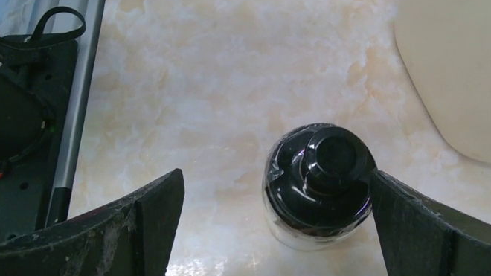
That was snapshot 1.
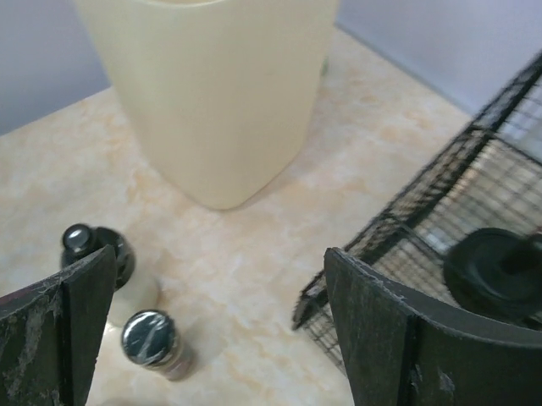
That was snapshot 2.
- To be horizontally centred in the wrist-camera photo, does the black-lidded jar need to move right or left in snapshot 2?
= right
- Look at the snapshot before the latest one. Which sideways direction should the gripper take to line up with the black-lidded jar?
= right
